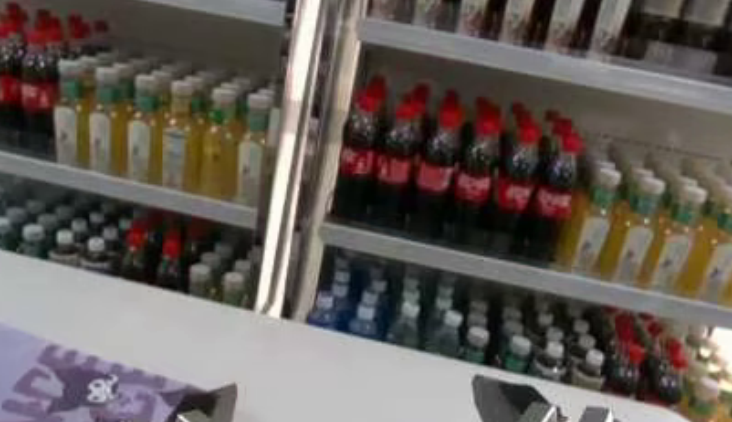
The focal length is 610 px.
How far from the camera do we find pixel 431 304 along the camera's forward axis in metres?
1.21

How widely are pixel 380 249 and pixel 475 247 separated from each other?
0.17 m

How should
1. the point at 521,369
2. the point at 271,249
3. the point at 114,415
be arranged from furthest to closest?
the point at 521,369 > the point at 271,249 > the point at 114,415

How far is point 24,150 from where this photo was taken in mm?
1160

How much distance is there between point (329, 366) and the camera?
524 mm

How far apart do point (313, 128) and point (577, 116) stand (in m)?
0.68

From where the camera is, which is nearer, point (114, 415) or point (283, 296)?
point (114, 415)

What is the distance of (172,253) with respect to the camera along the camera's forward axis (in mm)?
1163

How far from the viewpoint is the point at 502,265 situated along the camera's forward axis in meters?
1.08

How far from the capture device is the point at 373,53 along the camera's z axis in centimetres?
134.7

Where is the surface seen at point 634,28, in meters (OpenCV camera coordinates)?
(0.441, -0.298, 1.039)

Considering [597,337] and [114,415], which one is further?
[597,337]

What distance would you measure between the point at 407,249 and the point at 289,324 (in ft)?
1.75

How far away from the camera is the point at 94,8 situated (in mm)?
1415

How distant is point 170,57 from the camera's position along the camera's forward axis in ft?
4.61

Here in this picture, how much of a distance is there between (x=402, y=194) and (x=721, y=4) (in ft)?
1.92

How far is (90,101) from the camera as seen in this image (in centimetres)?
114.7

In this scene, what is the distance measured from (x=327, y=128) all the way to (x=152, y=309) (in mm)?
602

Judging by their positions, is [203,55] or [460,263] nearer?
[460,263]

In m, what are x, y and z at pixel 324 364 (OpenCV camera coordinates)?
(-0.038, 0.136, 0.526)

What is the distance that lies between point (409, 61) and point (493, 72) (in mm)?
182

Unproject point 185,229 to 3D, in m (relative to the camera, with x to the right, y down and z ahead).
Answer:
(-0.384, 0.040, 1.269)

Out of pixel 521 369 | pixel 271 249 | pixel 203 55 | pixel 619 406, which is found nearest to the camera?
pixel 619 406
